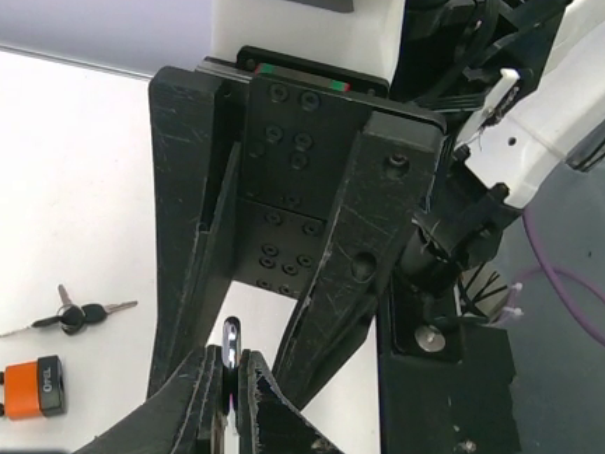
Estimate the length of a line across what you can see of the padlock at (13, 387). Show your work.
True span ~ 4.3 cm
Opposite edges: (11, 365), (17, 420)
Apparent span = sqrt((17 - 11)**2 + (420 - 365)**2) = 55 px
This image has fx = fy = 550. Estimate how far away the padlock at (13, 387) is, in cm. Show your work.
Depth = focal length * true span / apparent span = 550 * 4.3 / 55 = 43.0 cm
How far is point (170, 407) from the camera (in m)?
0.10
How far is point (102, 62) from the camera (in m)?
0.72
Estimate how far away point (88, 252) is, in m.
0.52
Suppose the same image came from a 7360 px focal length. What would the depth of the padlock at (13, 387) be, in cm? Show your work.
Depth = focal length * true span / apparent span = 7360 * 4.3 / 55 = 575.4 cm
